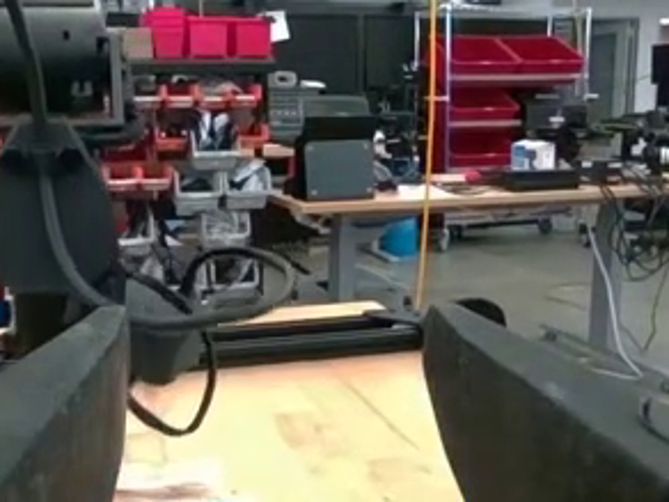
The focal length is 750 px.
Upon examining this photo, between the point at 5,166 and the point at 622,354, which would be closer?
the point at 5,166

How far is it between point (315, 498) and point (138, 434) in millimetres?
158

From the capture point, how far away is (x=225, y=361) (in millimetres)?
721

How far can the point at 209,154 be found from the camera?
7.374 ft

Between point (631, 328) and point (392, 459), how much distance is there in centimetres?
298.6

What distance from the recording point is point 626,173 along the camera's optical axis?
2924 mm

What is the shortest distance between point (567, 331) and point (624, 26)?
314.7cm

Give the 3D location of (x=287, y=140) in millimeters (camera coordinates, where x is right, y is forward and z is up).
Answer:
(-171, 2578, 384)

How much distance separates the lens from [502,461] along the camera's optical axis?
0.09m

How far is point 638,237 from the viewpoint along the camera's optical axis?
3.26m

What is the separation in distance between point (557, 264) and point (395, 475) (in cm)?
440.0

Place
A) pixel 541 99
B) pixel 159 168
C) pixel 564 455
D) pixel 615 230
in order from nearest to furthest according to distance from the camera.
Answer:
pixel 564 455 → pixel 159 168 → pixel 615 230 → pixel 541 99

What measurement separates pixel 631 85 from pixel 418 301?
116.28 inches

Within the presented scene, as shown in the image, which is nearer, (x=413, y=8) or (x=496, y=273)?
(x=496, y=273)

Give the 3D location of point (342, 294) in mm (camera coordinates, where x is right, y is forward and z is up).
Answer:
(17, 2896, -164)

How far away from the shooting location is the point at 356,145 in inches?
93.42

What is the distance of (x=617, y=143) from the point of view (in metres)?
3.34

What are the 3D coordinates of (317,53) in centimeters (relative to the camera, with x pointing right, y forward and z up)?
(-13.1, 509.1, 135.8)

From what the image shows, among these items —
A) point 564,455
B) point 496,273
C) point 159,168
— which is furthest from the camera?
point 496,273

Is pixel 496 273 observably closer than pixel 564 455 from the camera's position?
No

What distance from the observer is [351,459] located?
22.03 inches

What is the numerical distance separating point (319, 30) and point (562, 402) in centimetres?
524.0

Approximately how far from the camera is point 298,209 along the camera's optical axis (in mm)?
2310
